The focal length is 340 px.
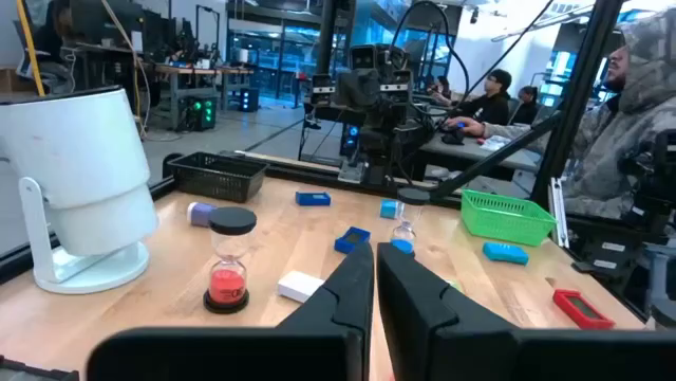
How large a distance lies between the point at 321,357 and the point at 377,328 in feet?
1.122

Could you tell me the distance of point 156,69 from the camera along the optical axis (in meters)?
3.255

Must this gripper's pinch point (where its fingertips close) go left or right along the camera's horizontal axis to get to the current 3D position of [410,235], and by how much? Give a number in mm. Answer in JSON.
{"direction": "right", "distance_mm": 92}

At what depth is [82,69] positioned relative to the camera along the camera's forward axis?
313.9cm

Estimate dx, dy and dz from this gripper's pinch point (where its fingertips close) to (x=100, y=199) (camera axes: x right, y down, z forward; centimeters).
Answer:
(-23.2, -1.4, 20.5)

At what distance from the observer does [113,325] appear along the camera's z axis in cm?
30.4

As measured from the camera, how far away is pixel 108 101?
307 millimetres

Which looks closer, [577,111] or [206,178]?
[206,178]

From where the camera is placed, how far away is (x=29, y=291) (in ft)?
1.076

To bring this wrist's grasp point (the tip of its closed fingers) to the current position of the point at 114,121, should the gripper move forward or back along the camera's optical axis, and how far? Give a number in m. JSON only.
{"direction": "forward", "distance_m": 0.204}

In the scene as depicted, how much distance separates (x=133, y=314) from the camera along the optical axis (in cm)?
32.0

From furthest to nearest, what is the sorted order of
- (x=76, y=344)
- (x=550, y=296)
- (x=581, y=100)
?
(x=581, y=100) → (x=550, y=296) → (x=76, y=344)

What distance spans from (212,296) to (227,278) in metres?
0.024

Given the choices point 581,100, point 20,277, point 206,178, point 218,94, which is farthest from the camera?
point 218,94

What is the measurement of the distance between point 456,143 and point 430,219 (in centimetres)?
57.2

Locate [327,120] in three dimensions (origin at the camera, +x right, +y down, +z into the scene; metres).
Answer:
(-0.043, -0.251, 1.162)

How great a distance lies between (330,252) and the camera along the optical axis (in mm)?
487

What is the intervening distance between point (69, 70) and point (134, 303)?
12.643 ft

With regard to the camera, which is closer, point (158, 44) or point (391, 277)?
point (391, 277)

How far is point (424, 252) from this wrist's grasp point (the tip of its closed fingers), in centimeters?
44.2

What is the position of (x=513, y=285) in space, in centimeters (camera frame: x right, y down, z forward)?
(24.2, 12.7, 47.5)

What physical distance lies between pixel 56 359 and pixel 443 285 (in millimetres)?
327

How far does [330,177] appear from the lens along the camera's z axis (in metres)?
0.768

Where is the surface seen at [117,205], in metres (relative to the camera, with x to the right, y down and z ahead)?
(-0.217, 0.011, 0.331)

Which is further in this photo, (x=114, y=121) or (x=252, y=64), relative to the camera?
(x=252, y=64)

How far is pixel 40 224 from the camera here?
301 mm

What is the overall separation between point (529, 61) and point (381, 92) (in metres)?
3.185
